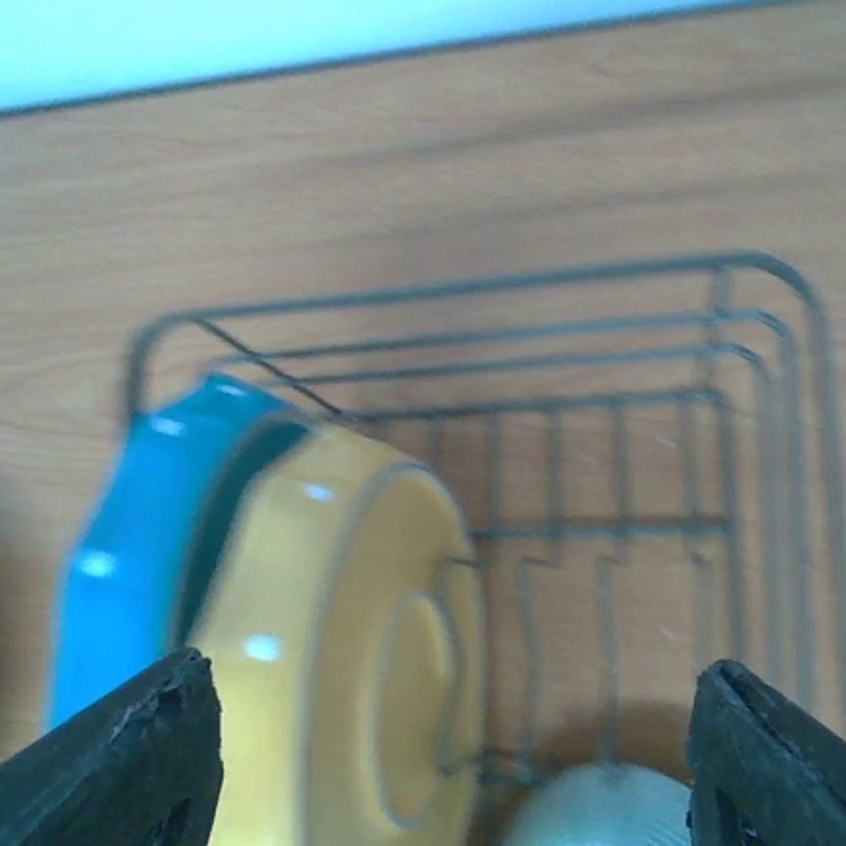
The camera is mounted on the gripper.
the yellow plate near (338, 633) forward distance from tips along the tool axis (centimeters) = 8.5
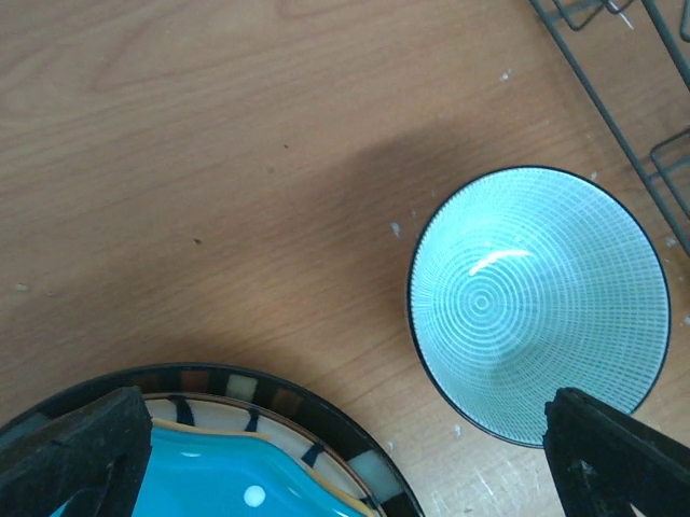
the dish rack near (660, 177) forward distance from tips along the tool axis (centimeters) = 17.6
